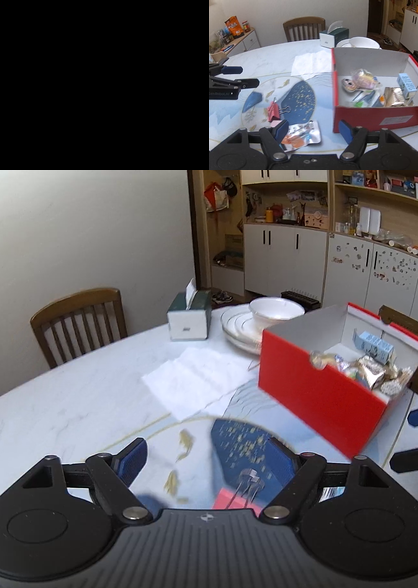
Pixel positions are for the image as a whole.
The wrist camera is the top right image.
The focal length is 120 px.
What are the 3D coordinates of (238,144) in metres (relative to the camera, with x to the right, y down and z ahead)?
(-0.047, 0.036, 0.055)

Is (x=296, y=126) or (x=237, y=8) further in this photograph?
(x=237, y=8)

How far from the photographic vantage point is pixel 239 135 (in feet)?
0.229

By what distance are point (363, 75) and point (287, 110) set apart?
0.771 ft

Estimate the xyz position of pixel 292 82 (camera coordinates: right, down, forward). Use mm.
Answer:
(-73, -10, 400)

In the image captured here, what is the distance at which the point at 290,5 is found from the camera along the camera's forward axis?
98.5cm

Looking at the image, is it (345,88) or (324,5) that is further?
(324,5)

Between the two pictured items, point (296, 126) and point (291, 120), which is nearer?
point (296, 126)

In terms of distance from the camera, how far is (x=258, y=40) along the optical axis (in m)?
1.234

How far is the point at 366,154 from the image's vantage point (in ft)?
0.167

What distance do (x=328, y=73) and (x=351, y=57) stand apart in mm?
106

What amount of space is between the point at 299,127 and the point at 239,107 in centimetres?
23.6

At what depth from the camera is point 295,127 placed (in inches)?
10.55

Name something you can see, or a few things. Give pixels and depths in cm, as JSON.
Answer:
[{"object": "green tissue box", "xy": [334, 36], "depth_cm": 48.5}, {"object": "white paper napkin", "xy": [312, 64], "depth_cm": 45.2}, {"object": "foil snack packet", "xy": [301, 136], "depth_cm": 24.4}, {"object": "wooden chair", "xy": [304, 27], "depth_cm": 116.8}, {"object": "pink binder clip", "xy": [273, 111], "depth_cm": 29.1}, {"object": "red cardboard box", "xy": [379, 117], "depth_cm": 18.9}]

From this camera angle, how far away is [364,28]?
1155mm

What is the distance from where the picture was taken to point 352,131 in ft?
0.294

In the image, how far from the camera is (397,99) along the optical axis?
0.256 m

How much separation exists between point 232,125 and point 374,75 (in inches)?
20.04
